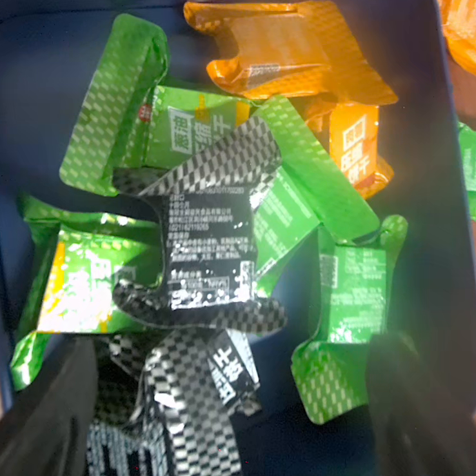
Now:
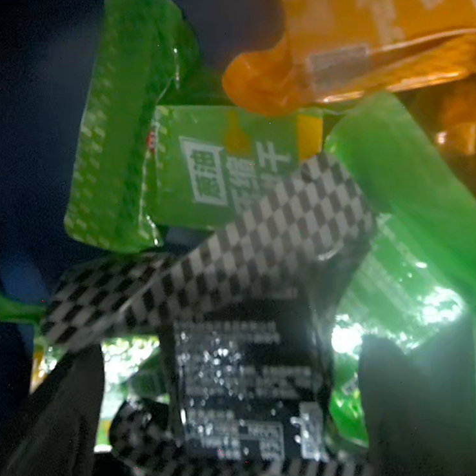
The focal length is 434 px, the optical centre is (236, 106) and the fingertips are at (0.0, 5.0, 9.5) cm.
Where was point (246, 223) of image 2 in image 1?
[214, 150]
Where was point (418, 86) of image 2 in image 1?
[295, 96]
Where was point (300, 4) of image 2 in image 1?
[243, 41]
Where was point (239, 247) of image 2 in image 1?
[211, 162]
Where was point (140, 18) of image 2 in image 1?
[140, 36]
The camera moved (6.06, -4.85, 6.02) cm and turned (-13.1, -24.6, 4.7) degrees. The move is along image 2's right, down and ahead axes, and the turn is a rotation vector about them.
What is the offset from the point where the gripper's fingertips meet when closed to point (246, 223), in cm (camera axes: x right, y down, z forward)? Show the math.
Match in image 1: (214, 150)
Lens distortion: small
With the camera's turn undone = (214, 150) rotated by (13.1, 24.6, -4.7) degrees = (409, 42)
Parallax in y = 42 − 223 = -181 px
Pixels from centre = 42 − 106 = -64 px
Depth = (focal length × move down − pixels from centre × move ahead) / parallax = (434 × (-4.85) − (-64) × 6.02) / (-181) = (-2104.9 − (-385.28)) / (-181) = -1719.62 / (-181) = 9.5 cm
Right of the camera ≈ 0.2 cm
Down from the camera ≈ 2.4 cm
From the fingertips = (right, down, depth) − fingertips = (0.2, 2.4, 9.5) − (0.0, 5.0, 9.5) = (0.2, -2.6, 0.0) cm
Would closing now pinch that exact spot? no
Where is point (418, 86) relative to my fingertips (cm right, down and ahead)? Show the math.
Match in image 1: (295, 96)
Lens distortion: small
With the camera's turn undone = (295, 96) rotated by (13.1, 24.6, -4.7) degrees = (512, -33)
Parallax in y = -33 − 86 = -119 px
Pixels from centre = -33 − 106 = -139 px
Depth = (focal length × move down − pixels from centre × move ahead) / parallax = (434 × (-4.85) − (-139) × 6.02) / (-119) = (-2104.9 − (-836.78)) / (-119) = -1268.12 / (-119) = 10.7 cm
Right of the camera = (x − centre x) × depth / focal length = (418 − 236) × 10.7 / 434 = 4.5 cm
Down from the camera = (y − centre y) × depth / focal length = (86 − 106) × 10.7 / 434 = -0.5 cm
From the fingertips = (right, down, depth) − fingertips = (4.5, -0.5, 10.7) − (0.0, 5.0, 9.5) = (4.5, -5.5, 1.2) cm
Would closing now pinch that exact spot? no
